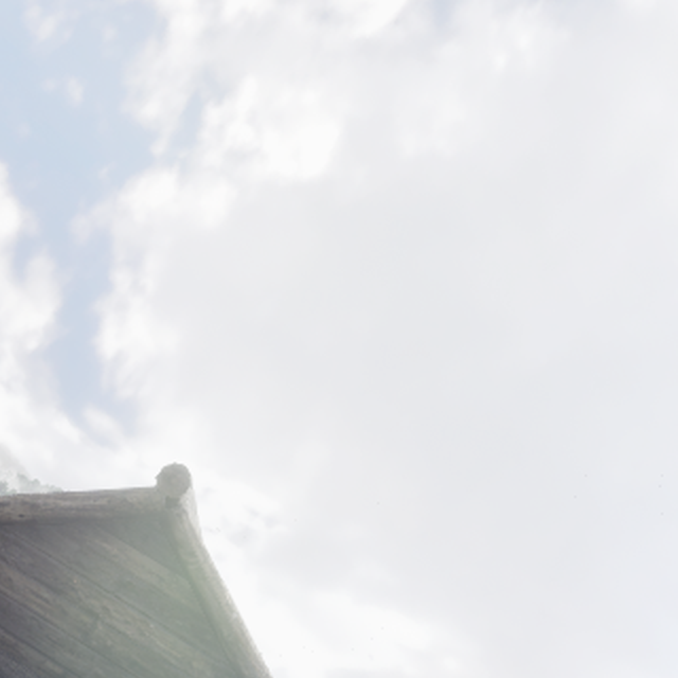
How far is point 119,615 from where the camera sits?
780 cm

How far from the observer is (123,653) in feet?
25.1

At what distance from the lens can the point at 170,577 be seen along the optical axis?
812 centimetres

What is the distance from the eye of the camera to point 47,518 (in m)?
7.98

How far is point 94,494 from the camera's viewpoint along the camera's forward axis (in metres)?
8.18

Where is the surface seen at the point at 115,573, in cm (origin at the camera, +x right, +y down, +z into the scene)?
(-280, 287, 799)

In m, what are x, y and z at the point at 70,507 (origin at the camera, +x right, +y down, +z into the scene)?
(-3.39, 2.10, 8.04)

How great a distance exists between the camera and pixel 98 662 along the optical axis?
24.7ft

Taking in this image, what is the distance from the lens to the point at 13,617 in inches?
296

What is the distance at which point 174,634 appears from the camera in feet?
25.8

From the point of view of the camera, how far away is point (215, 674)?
777 centimetres
